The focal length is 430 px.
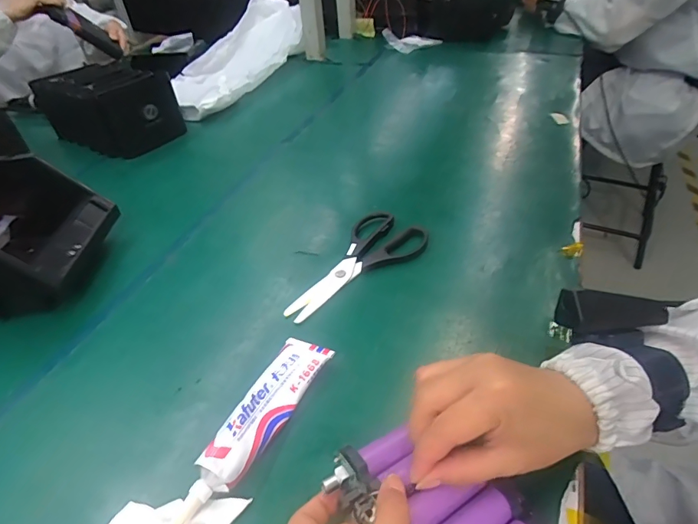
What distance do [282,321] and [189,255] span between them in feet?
0.54

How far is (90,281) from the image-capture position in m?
0.50

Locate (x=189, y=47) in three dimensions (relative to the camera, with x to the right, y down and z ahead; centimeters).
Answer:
(-35.6, -47.9, 95.1)

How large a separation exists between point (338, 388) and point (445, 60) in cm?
90.5

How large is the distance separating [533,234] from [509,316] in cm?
13.3

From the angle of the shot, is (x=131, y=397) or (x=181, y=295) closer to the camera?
(x=131, y=397)

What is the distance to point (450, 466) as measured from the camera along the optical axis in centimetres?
25.8

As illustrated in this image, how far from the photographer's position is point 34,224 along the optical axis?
1.836 ft

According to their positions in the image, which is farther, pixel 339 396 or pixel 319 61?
pixel 319 61

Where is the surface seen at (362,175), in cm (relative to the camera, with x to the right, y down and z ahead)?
(2.0, -13.1, 64.2)

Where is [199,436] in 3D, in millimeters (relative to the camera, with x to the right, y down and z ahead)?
(-119, 139, 340)

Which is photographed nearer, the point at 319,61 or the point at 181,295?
the point at 181,295

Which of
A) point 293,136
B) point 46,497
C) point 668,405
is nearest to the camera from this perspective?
point 668,405

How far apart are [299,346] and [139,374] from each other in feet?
0.50

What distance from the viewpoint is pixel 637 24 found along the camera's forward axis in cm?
101.1

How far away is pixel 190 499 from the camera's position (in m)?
0.29

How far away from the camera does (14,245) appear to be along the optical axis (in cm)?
56.0

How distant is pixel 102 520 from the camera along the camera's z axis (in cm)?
30.1

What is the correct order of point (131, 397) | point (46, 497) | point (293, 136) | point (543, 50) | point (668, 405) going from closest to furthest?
point (668, 405) → point (46, 497) → point (131, 397) → point (293, 136) → point (543, 50)

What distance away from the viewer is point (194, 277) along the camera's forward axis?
0.48 meters

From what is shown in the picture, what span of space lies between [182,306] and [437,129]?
484mm

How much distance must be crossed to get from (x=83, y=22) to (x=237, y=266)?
3.087 ft

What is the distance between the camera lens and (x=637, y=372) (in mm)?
267
